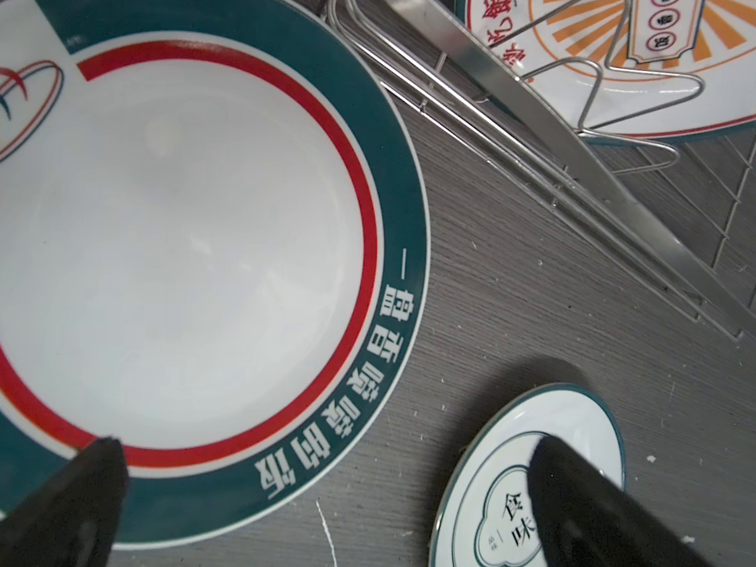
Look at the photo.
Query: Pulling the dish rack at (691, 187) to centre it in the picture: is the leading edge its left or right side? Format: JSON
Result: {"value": "left"}
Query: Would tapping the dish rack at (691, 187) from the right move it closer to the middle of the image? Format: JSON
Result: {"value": "yes"}
